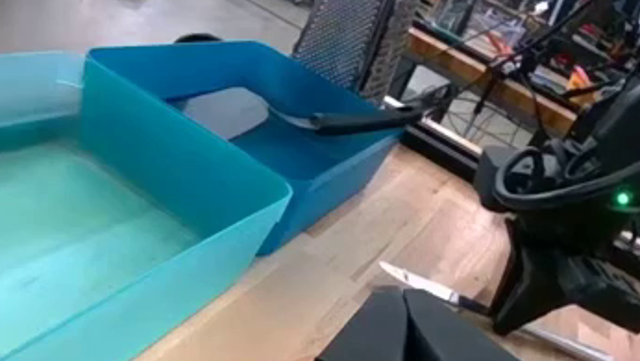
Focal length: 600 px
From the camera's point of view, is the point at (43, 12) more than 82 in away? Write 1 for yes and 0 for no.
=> 1
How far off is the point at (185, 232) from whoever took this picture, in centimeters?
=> Around 40.5 cm.
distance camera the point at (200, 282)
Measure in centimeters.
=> That's 31.7 cm.
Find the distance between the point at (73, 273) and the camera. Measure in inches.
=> About 13.1 in from the camera.
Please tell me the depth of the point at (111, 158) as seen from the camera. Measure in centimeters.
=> 42.3 cm or so.
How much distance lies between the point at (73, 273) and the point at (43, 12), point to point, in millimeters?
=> ~2854 mm
